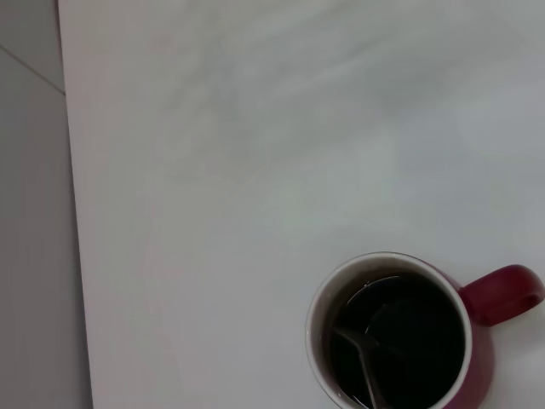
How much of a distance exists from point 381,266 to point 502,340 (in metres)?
0.09

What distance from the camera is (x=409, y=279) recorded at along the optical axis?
28.1 centimetres

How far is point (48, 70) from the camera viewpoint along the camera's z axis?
0.53 m

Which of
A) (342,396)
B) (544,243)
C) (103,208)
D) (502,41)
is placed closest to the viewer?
(342,396)

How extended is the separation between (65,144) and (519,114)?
1.296ft

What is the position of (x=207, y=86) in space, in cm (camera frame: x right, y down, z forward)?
(-5.3, -10.7, 46.0)

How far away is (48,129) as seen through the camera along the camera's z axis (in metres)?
0.49

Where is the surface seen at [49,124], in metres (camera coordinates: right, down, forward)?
(-0.205, -0.077, 0.494)

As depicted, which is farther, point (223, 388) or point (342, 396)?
point (223, 388)

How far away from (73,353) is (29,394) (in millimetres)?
58

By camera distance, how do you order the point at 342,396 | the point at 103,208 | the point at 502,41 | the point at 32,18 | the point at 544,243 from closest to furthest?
1. the point at 342,396
2. the point at 544,243
3. the point at 502,41
4. the point at 103,208
5. the point at 32,18

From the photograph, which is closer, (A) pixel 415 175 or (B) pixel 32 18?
(A) pixel 415 175

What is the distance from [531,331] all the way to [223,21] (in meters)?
0.36

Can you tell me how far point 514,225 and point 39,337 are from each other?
333 millimetres

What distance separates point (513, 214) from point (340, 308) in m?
0.13

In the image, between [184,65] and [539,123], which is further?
[184,65]

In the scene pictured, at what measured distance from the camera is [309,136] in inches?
15.76

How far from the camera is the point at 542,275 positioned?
30.4 cm

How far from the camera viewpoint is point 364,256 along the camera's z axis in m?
0.27

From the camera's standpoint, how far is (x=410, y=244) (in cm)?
34.1

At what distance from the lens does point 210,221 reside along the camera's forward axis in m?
0.41

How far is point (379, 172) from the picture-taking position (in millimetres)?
367

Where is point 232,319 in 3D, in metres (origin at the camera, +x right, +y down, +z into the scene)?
(-0.024, 0.081, 0.373)
